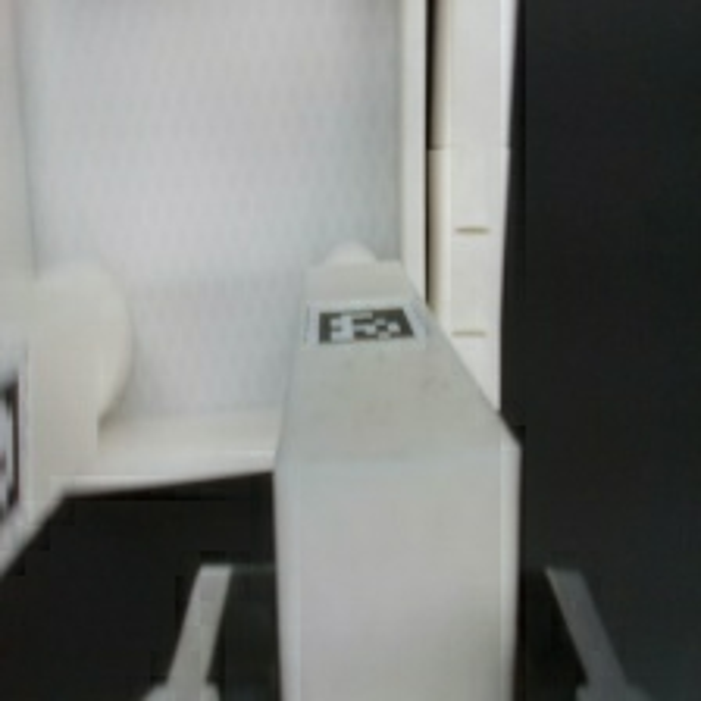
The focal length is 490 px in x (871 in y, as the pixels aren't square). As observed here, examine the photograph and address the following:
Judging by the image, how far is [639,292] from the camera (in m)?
0.199

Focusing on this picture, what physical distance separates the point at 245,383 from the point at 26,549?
0.102m

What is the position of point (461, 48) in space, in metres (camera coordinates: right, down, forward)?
(0.035, -0.054, 0.161)

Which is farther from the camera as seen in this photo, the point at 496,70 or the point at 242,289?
the point at 242,289

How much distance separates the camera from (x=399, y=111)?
0.614 feet

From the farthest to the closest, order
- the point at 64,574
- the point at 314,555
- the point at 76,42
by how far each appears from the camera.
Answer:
the point at 64,574
the point at 76,42
the point at 314,555

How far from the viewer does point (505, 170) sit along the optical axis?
0.165 m

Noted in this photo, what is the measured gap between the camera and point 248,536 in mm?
209

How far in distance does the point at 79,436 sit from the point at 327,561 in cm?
13.3

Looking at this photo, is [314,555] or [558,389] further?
[558,389]

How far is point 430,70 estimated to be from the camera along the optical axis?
169mm

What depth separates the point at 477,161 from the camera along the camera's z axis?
165 mm

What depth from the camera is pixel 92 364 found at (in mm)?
171

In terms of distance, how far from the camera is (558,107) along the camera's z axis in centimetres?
19.0

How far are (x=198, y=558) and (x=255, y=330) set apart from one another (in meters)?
0.061

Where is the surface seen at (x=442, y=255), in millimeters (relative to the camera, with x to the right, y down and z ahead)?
(30, -17, 169)

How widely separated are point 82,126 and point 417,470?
0.576 ft

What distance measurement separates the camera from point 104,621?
0.212 meters

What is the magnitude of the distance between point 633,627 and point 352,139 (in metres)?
0.169

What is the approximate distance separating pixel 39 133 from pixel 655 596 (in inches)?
10.70

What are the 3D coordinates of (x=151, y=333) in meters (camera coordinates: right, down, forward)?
(-0.081, -0.003, 0.196)

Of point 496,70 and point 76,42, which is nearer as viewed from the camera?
point 496,70

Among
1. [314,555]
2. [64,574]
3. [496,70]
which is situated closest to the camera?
[314,555]
